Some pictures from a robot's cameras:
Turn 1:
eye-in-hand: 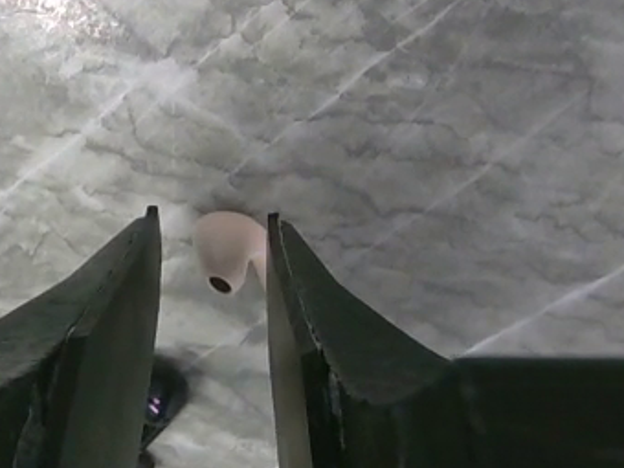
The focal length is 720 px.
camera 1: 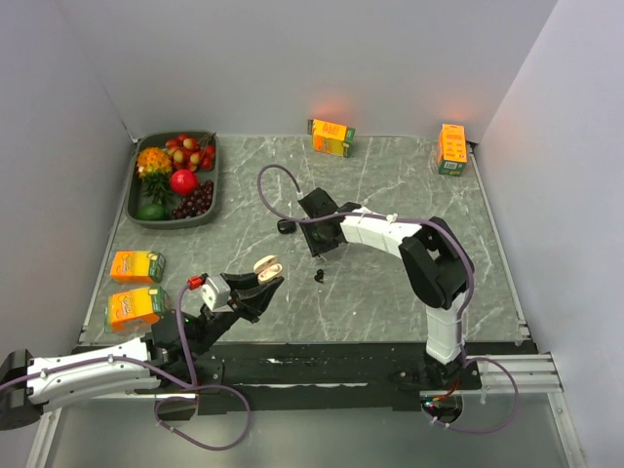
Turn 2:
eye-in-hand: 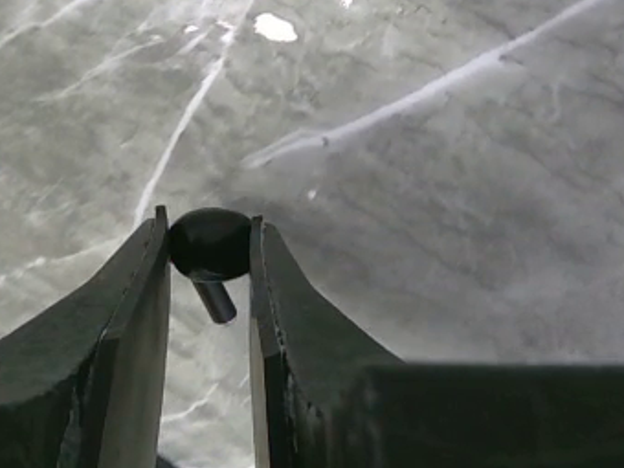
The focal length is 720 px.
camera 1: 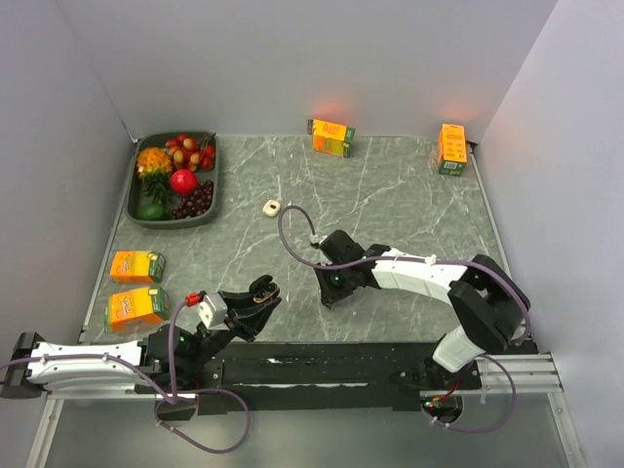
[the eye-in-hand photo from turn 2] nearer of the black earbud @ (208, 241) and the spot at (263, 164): The black earbud @ (208, 241).
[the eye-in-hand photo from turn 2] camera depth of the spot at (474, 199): 15.3 centimeters.
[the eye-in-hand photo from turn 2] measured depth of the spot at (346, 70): 14.2 centimeters.
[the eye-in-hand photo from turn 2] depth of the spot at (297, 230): 16.6 centimeters.
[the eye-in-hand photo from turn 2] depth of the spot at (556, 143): 14.2 centimeters.
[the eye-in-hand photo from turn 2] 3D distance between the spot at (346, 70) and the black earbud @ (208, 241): 4.3 centimeters.
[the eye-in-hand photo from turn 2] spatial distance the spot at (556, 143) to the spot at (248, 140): 6.2 centimeters.
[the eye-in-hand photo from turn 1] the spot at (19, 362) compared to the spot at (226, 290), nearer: The spot at (19, 362).
